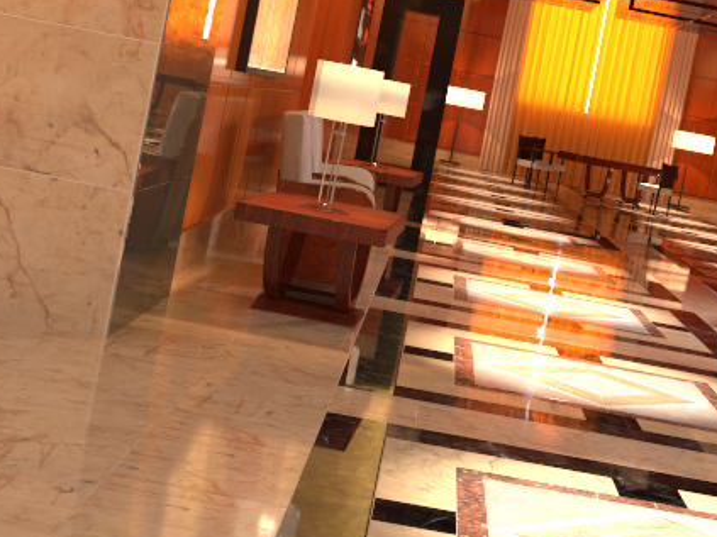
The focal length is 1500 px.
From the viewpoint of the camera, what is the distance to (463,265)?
1136 centimetres

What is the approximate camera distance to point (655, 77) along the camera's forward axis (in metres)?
29.7

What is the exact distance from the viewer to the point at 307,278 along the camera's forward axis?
8589 millimetres

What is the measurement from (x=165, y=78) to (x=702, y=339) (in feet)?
15.2

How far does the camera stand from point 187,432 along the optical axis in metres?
4.89

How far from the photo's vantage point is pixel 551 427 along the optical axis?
5.95m

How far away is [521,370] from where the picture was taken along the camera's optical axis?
23.5 ft

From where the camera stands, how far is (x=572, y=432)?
233 inches

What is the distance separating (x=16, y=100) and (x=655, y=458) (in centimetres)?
286

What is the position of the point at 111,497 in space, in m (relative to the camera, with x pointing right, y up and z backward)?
(-0.64, -0.59, -4.08)

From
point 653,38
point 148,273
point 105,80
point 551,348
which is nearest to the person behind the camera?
point 105,80

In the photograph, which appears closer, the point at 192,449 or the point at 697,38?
the point at 192,449

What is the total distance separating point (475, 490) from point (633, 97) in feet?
84.8

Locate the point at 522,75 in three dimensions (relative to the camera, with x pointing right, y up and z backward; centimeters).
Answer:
(330, 388, -2991)

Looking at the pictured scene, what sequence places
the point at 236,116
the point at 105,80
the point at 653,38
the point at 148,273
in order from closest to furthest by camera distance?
the point at 105,80, the point at 148,273, the point at 236,116, the point at 653,38

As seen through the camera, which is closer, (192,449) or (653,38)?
(192,449)

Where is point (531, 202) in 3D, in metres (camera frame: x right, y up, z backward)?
(2.48, 0.95, -21.49)

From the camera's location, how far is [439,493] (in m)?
4.67

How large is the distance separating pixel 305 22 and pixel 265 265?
463cm

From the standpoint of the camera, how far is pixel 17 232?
242 inches

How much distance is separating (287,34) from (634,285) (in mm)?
3858

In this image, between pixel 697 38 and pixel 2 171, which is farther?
pixel 697 38

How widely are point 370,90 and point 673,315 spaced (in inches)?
158
